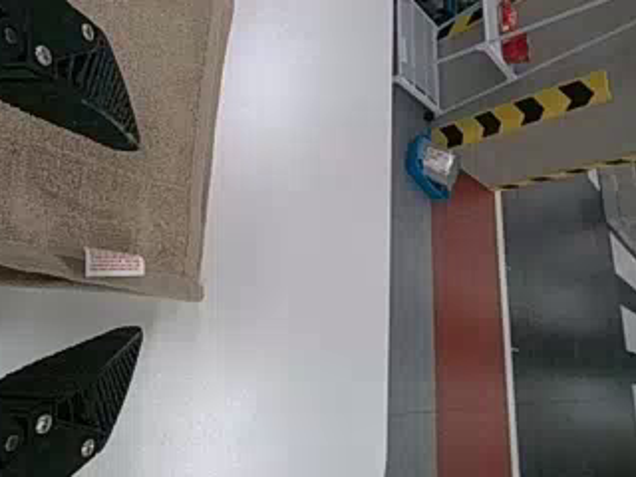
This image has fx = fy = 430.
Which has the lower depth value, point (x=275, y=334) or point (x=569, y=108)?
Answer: point (x=275, y=334)
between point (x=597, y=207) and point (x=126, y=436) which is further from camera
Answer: point (x=597, y=207)
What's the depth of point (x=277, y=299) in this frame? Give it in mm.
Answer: 319
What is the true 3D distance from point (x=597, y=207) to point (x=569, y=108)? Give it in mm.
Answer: 4145
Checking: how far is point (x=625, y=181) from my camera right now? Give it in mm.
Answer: 6096
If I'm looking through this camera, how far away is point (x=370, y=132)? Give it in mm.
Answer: 440
